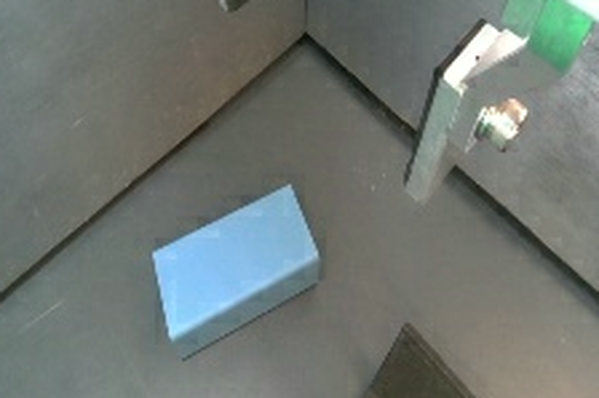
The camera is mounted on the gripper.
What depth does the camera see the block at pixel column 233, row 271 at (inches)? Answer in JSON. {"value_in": 10.6}
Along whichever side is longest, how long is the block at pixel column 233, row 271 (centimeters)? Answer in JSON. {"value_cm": 9.9}
